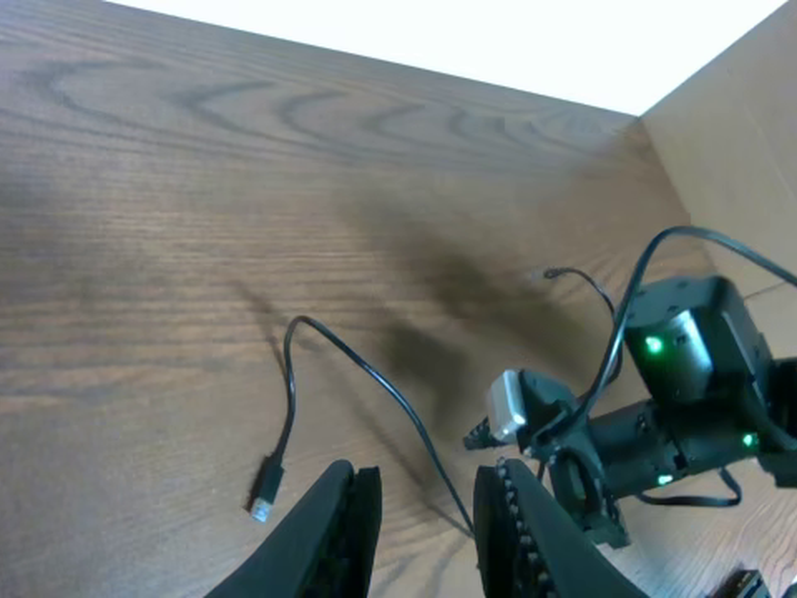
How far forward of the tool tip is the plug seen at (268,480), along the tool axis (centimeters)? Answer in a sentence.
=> The remaining forward travel before the fingers are even with the plug seen at (268,480) is 22 centimeters.
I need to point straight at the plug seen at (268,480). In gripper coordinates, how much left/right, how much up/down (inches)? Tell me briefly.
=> You'd move 5 inches left and 8 inches down.
